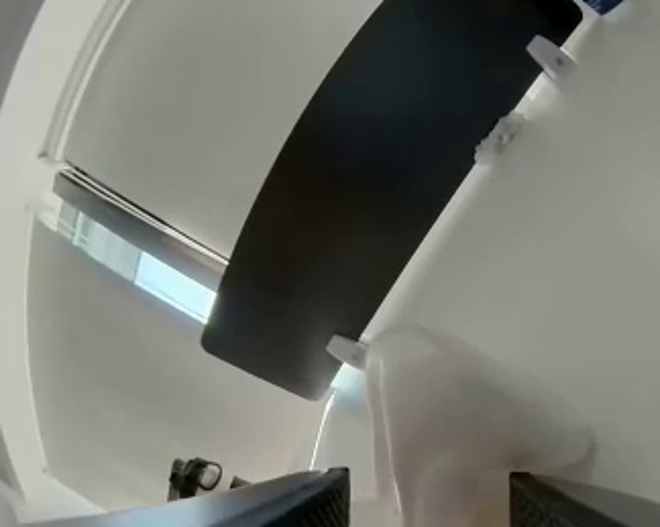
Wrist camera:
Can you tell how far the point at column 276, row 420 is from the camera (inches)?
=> 31.1 in
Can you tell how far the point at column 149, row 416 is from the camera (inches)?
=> 34.0 in
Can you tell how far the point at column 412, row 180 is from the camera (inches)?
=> 16.2 in
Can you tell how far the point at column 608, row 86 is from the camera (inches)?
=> 7.6 in
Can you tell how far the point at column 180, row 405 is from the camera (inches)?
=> 32.7 in
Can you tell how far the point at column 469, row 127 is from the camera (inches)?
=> 15.0 in
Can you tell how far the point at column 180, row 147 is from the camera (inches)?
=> 28.4 in
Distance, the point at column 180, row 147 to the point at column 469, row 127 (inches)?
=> 25.1 in
